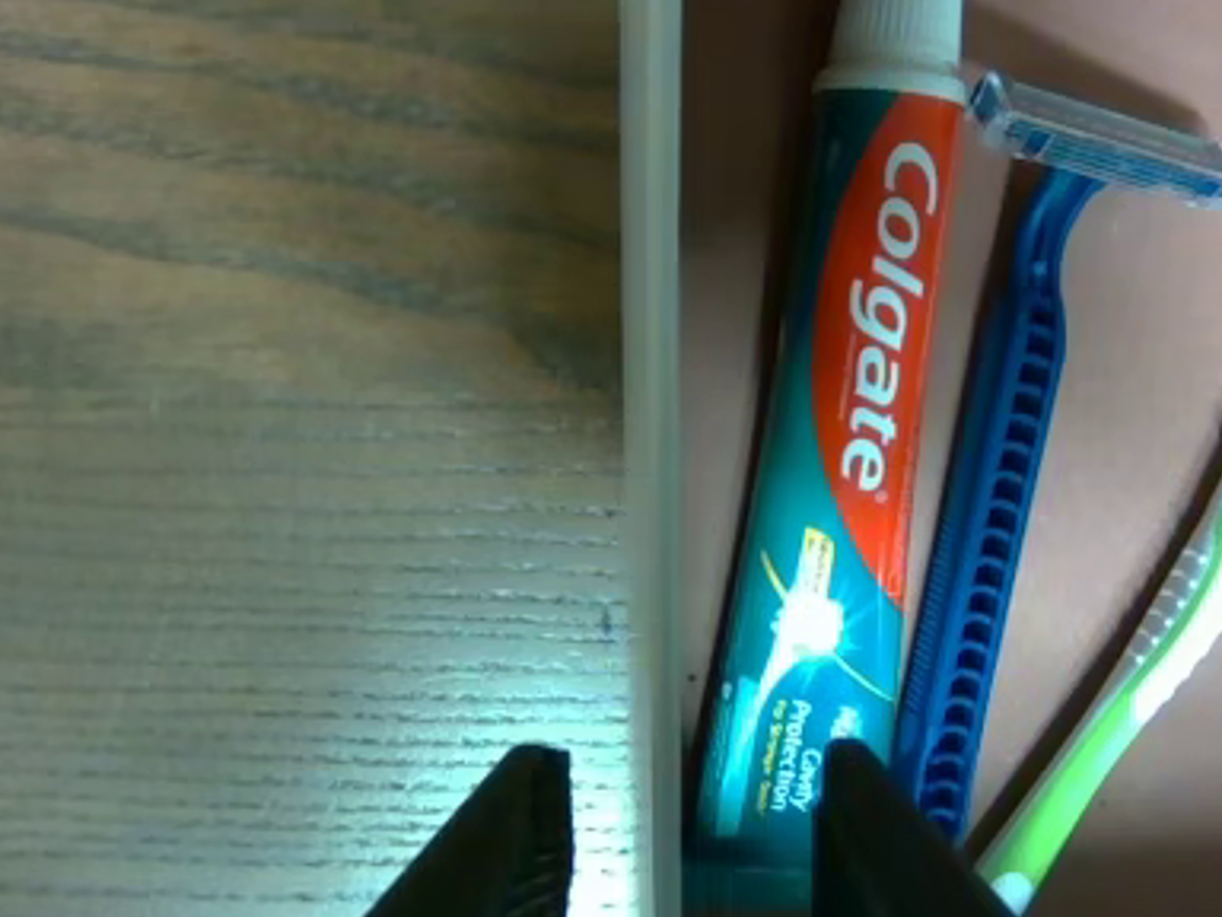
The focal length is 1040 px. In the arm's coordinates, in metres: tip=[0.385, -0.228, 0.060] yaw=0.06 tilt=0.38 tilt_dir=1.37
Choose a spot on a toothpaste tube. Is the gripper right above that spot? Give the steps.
Toothpaste tube: pixel (819, 590)
Where the gripper would land: (615, 602)
Offset right in the image ≈ 0.027 m
Offset up in the image ≈ 0.007 m
Image right, in the arm's axes = (cos(yaw), sin(yaw)) = (cos(0.06), sin(0.06)) = (0.998, 0.060)
Image up, in the arm's axes = (-sin(yaw), cos(yaw)) = (-0.060, 0.998)
Move = offset right × image right + offset up × image up = 0.027 × (0.998, 0.060) + 0.007 × (-0.060, 0.998) = (0.027, 0.009) m
New position = tip + move = (0.385, -0.228) + (0.027, 0.009) = (0.412, -0.219) m
Length of the move = √(0.027² + 0.009²) = 0.028 m
Lined up (within 0.02 m)? 0.028 ≥ 0.02, so no
